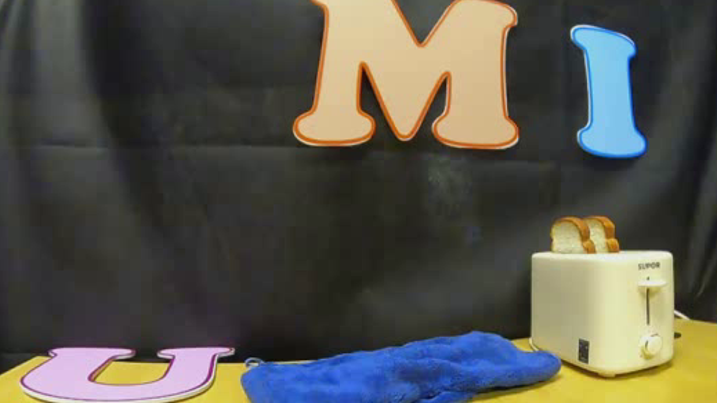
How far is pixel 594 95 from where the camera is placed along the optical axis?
728 mm

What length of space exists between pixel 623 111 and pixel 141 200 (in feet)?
2.88

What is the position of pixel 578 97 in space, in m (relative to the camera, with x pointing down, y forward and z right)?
(-0.231, 0.728, 0.391)

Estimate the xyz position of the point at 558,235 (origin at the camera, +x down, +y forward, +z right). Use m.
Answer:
(0.055, 0.607, 0.296)

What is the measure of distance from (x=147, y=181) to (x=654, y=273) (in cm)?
73.9

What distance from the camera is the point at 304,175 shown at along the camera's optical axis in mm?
676

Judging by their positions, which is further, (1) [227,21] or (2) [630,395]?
(1) [227,21]

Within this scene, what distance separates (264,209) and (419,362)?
1.192ft

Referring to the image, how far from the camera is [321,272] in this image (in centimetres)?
68.5

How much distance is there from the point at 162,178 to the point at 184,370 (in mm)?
320

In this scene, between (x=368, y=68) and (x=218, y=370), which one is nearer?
(x=218, y=370)

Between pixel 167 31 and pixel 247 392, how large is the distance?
0.63 m

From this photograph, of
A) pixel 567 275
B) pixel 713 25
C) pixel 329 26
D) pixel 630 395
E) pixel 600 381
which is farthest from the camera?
pixel 713 25

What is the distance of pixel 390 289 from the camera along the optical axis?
0.70 metres

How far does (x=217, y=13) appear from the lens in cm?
66.2

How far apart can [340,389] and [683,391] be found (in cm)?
36.8

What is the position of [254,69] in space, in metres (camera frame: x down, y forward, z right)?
(-0.233, 0.666, -0.175)

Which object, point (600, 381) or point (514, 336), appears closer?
point (600, 381)

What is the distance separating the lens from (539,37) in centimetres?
72.2

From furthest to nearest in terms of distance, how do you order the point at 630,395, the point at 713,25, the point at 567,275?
the point at 713,25, the point at 567,275, the point at 630,395

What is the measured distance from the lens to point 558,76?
28.60 inches

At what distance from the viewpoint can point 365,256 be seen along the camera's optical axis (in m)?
0.69

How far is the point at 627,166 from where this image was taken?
28.83 inches
